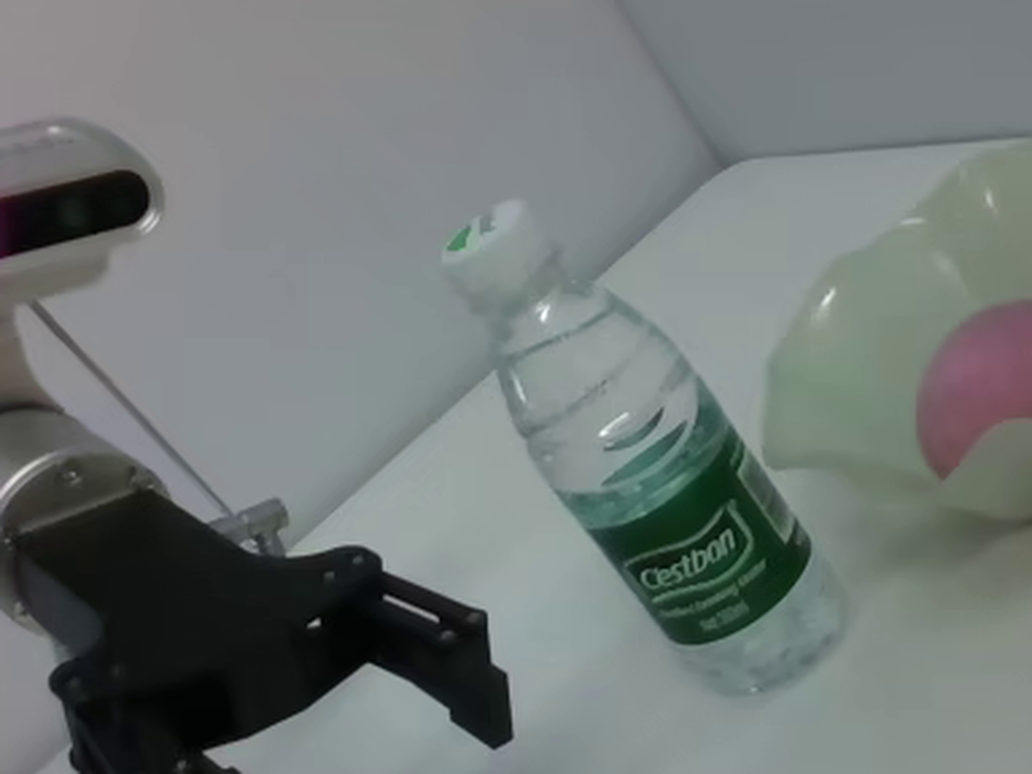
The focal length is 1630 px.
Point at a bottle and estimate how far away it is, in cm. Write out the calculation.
Pixel: (629, 438)
Edge pixels: (470, 225), (804, 671)
Apparent size = sqrt((804 - 470)^2 + (671 - 225)^2) = 557 px
Real size: about 18.0 cm
Distance = focal length * real size / apparent size = 1630 * 18.0 / 557 = 52.7 cm
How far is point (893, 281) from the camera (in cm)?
62.6
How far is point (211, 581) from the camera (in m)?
0.452
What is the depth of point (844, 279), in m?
0.627
